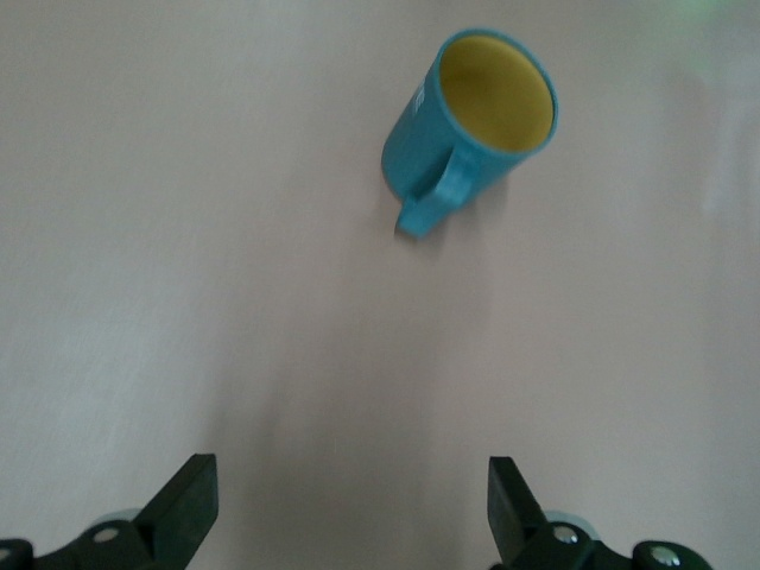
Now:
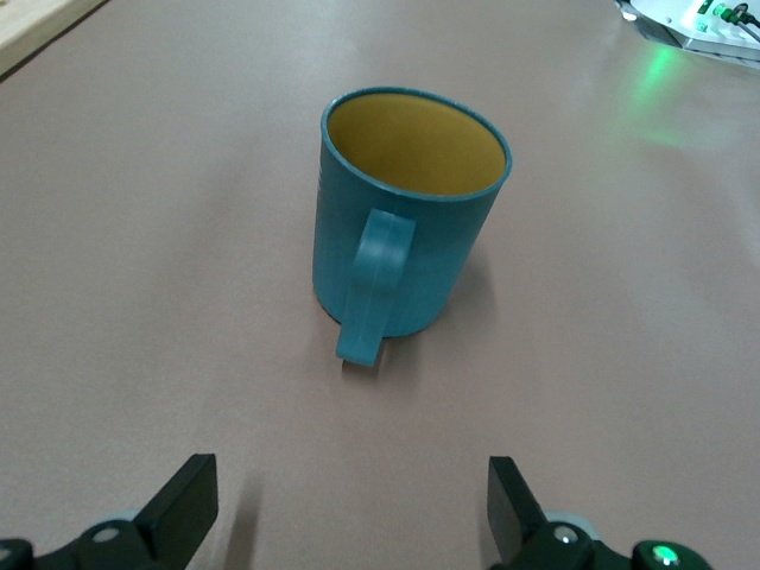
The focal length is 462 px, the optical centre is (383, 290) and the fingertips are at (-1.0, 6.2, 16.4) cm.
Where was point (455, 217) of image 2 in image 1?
[505, 166]
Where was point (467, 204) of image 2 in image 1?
[516, 160]
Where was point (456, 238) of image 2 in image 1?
[500, 175]
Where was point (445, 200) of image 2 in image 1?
[505, 156]
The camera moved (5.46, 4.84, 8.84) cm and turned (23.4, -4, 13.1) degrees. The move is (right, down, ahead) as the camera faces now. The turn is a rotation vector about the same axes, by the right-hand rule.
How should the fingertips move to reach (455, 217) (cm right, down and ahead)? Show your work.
In image 1: (505, 166)
Lens distortion: small
Corrected for the turn = (505, 166) rotated by (-23.4, 4, -13.1) degrees = (526, 328)
Shift in y = 328 - 217 = 111 px
Pixels from centre = 328 - 290 = 38 px
Depth = (focal length * move down - pixels from centre * move ahead) / shift = (462 * 4.84 - 38 * 8.84) / 111 = (2236.08 - 335.92) / 111 = 1900.16 / 111 = 17.1 cm
Right of the camera = (x - centre x) * depth / focal length = (455 - 383) * 17.1 / 462 = 2.7 cm
Down from the camera = (y - centre y) * depth / focal length = (217 - 290) * 17.1 / 462 = -2.7 cm
From the fingertips = (right, down, depth) - fingertips = (2.7, -2.7, 17.1) - (-1.0, 6.2, 16.4) = (3.7, -8.9, 0.7) cm
Between the fingers? no
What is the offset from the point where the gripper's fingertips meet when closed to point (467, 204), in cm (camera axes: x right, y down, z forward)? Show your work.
In image 1: (516, 160)
Lens distortion: small
Corrected for the turn = (516, 160) rotated by (-23.4, 4, -13.1) degrees = (534, 320)
Shift in y = 320 - 204 = 116 px
Pixels from centre = 320 - 290 = 30 px
Depth = (focal length * move down - pixels from centre * move ahead) / shift = (462 * 4.84 - 30 * 8.84) / 116 = (2236.08 - 265.2) / 116 = 1970.88 / 116 = 17.0 cm
Right of the camera = (x - centre x) * depth / focal length = (467 - 383) * 17.0 / 462 = 3.1 cm
Down from the camera = (y - centre y) * depth / focal length = (204 - 290) * 17.0 / 462 = -3.2 cm
From the fingertips = (right, down, depth) - fingertips = (3.1, -3.2, 17.0) - (-1.0, 6.2, 16.4) = (4.1, -9.4, 0.6) cm
Between the fingers? no
